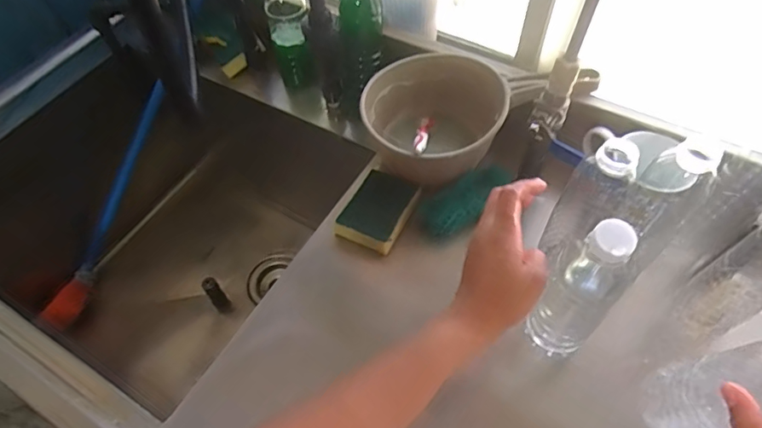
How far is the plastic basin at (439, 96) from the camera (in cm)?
62.6
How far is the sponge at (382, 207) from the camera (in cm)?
60.3
